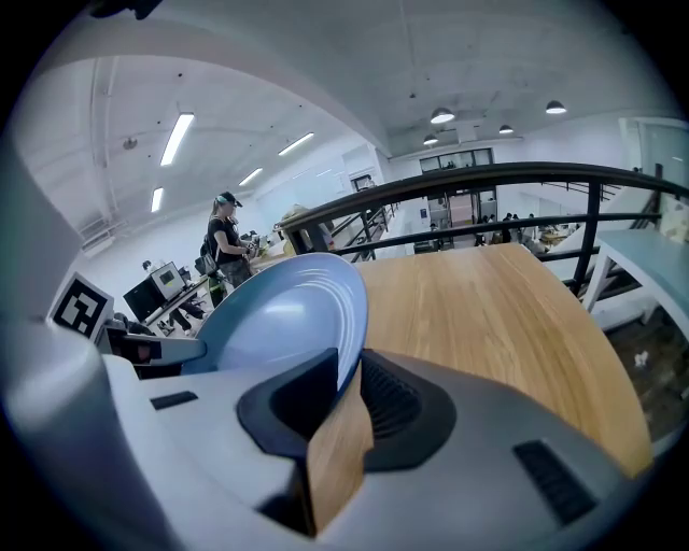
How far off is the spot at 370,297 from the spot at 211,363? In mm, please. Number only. 364
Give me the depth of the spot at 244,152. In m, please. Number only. 3.696
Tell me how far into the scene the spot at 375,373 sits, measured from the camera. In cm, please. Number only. 8.1
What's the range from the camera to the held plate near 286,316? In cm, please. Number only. 18.3
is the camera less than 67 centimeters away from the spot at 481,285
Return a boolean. True
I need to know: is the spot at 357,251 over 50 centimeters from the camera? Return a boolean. True
